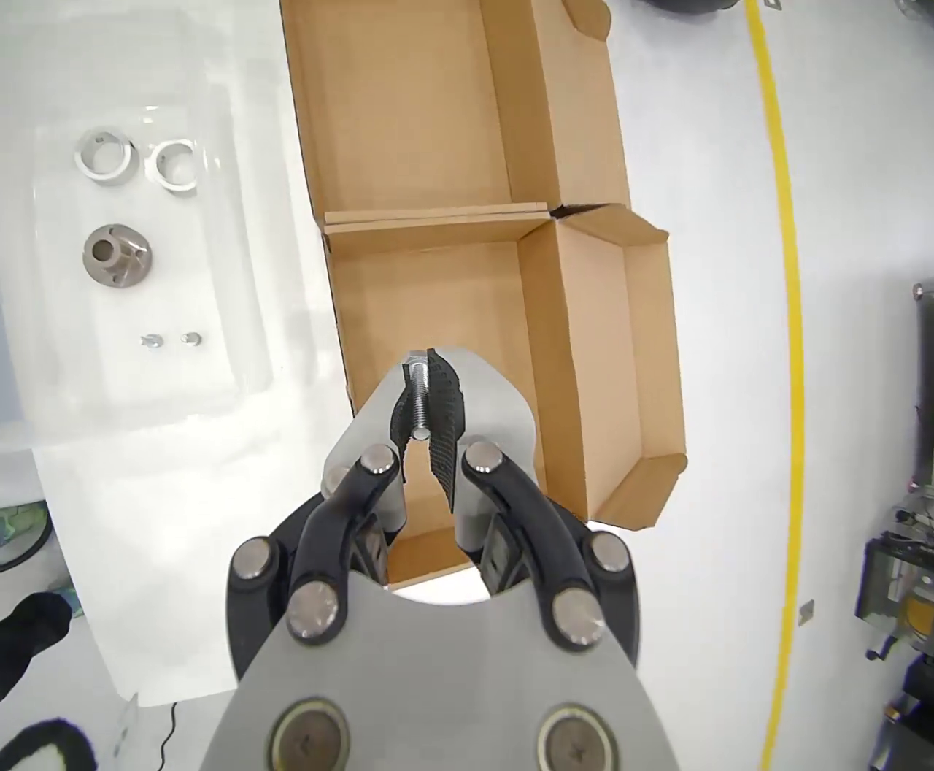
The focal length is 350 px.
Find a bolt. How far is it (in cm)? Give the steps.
Position in the image: (417, 360)
Edge pixels: (416, 351), (421, 440)
Size in pixels = √((421 - 416)² + (440 - 351)²) = 89 px
Actual size ≈ 3.2 cm
Distance = focal length · actual size / size in pixels = 350 · 3.2 / 89 = 12.6 cm
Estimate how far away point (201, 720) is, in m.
1.026
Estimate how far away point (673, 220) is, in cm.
126.5
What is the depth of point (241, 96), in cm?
32.2
